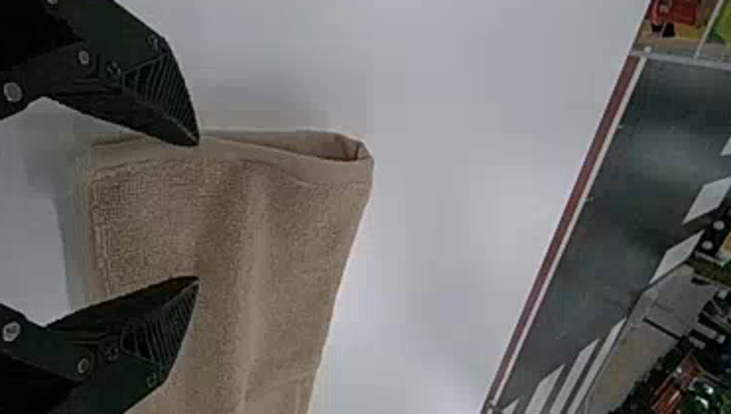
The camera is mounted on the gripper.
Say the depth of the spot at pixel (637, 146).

3229 millimeters

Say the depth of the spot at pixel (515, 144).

430 millimeters

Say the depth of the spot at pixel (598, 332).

5116 millimeters

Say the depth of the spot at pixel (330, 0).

253 millimeters

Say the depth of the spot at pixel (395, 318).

433 millimeters

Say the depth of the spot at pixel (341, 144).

265 millimeters

